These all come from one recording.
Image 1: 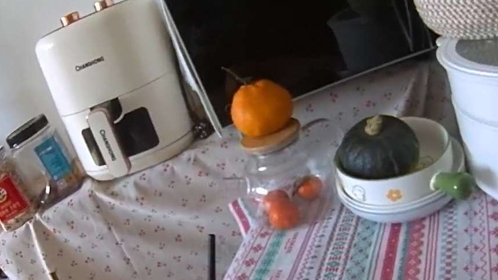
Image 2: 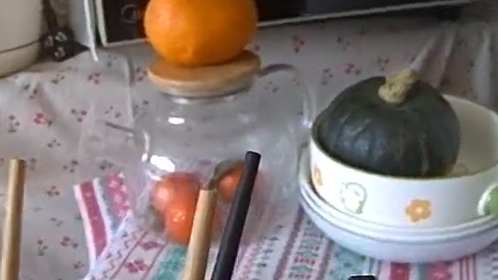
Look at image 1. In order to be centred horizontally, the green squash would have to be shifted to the left.
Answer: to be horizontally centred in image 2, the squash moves left.
